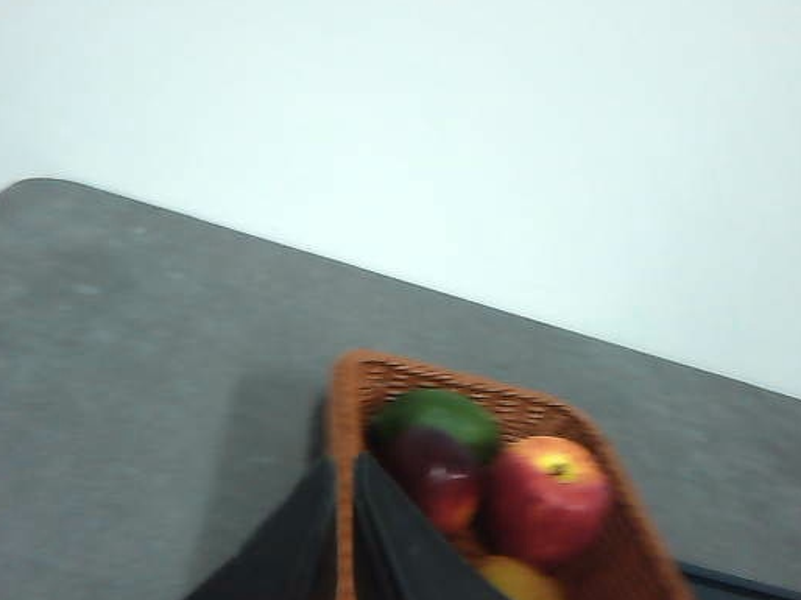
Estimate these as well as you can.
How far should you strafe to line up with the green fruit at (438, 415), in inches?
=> right 2.3 in
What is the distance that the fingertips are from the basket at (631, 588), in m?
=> approx. 0.335 m
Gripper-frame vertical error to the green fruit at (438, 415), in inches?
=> down 5.9 in
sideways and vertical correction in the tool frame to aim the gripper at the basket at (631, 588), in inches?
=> right 6.2 in, then down 8.3 in
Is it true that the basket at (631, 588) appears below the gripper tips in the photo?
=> yes
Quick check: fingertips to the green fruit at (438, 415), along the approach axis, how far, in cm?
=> approx. 28.8 cm
